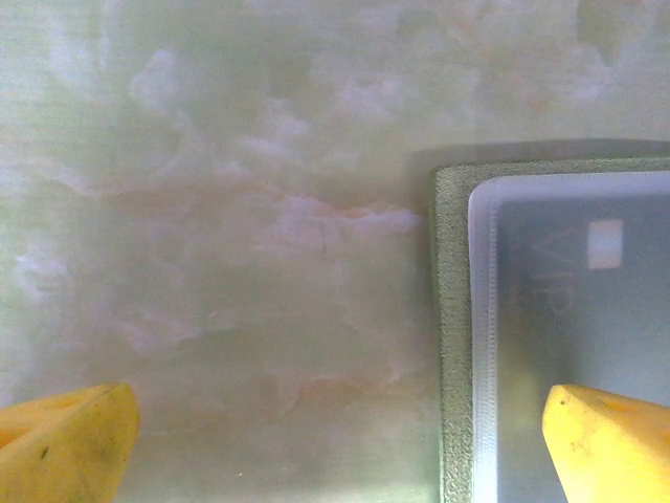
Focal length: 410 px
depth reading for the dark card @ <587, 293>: 10.0 cm.
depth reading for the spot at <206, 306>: 10.0 cm.
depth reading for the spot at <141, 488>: 10.1 cm.
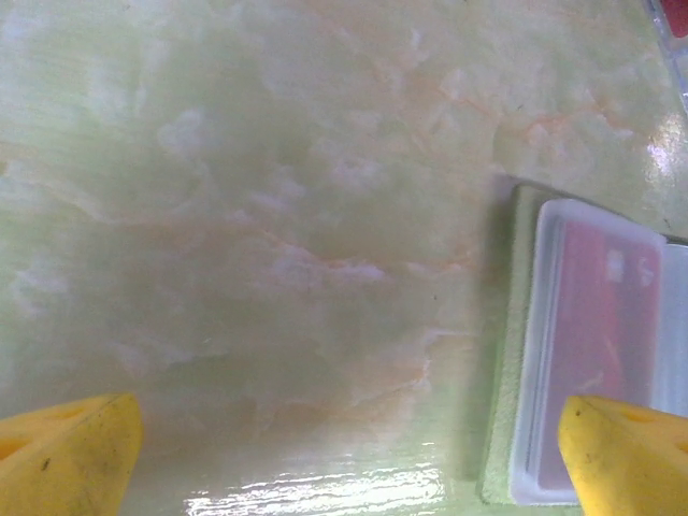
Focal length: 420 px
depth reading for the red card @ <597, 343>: 14.9 cm.
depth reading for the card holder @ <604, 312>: 15.0 cm.
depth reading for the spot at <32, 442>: 6.8 cm.
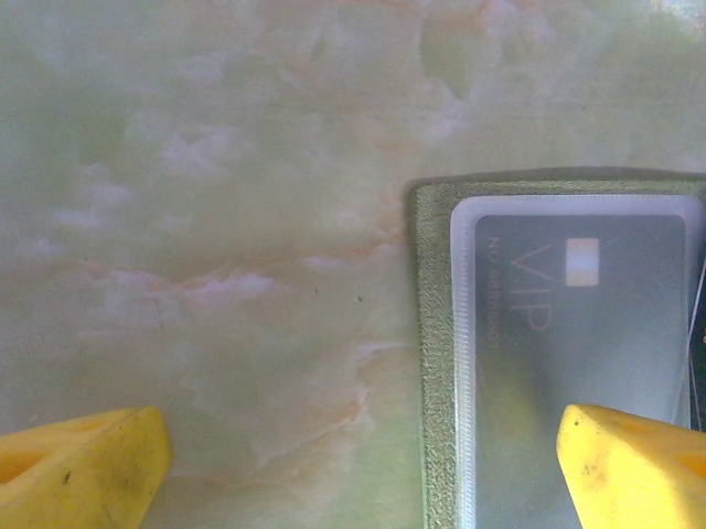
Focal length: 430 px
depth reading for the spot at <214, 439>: 9.5 cm.
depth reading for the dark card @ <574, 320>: 10.7 cm.
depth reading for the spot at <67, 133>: 9.1 cm.
